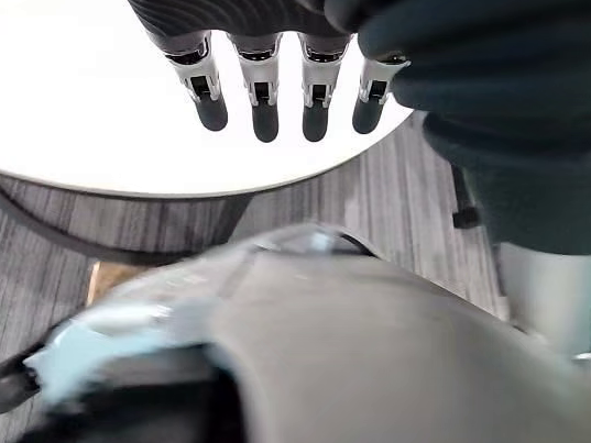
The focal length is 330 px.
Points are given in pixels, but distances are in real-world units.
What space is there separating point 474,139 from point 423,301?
4.80 inches

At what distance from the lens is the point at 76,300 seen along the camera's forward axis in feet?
1.757

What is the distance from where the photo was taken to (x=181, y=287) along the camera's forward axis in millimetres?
230

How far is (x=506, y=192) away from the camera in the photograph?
3.48 inches

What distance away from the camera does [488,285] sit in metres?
0.775

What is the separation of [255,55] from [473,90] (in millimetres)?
81

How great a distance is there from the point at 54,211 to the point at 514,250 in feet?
2.162

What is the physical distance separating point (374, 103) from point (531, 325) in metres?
0.118

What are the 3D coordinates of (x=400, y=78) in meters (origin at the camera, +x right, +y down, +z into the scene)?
(0.026, -0.035, 0.081)

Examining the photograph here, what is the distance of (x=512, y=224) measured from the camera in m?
0.099

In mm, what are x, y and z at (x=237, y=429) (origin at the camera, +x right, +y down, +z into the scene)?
(-26, 92, 149)

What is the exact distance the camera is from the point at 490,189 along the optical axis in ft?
0.298

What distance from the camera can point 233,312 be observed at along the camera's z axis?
0.200 m

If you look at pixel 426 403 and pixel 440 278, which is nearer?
pixel 426 403

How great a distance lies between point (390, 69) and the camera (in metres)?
0.137

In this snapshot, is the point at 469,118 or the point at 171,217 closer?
the point at 469,118

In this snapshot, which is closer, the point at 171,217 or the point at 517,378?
the point at 517,378

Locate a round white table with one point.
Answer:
[48,89]
